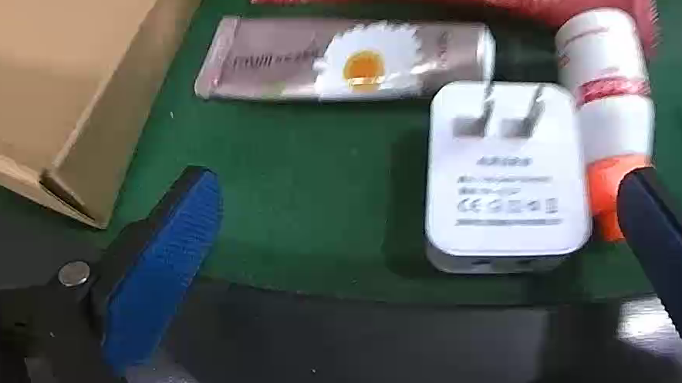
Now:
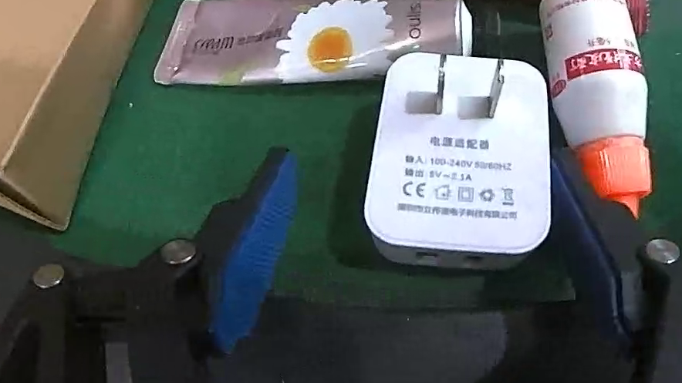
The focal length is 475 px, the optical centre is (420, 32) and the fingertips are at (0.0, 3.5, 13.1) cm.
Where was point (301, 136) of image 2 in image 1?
[341, 151]
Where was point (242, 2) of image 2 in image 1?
[279, 23]
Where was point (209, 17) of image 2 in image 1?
[247, 35]
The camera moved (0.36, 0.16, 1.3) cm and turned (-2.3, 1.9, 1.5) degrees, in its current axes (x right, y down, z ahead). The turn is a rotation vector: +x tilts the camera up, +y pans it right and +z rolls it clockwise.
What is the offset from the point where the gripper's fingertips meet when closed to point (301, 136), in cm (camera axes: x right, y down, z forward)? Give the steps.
Match in image 1: (341, 151)
Lens distortion: too large to triangulate
Estimated depth ≈ 12.8 cm
Right of the camera = (x - centre x) * depth / focal length = (301 - 420) * 12.8 / 475 = -3.2 cm
Down from the camera = (y - centre y) * depth / focal length = (136 - 32) * 12.8 / 475 = 2.8 cm
Offset = (right, down, depth) - fingertips = (-3.2, 2.8, 12.8) - (0.0, 3.5, 13.1) = (-3.2, -0.7, -0.3) cm
Between the fingers? maybe
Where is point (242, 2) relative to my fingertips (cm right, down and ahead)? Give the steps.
Match in image 1: (279, 23)
Lens distortion: too large to triangulate
Estimated depth ≈ 14.6 cm
Right of the camera ≈ -5.7 cm
Down from the camera ≈ -1.0 cm
Offset = (right, down, depth) - fingertips = (-5.7, -1.0, 14.6) - (0.0, 3.5, 13.1) = (-5.7, -4.5, 1.5) cm
Between the fingers? no
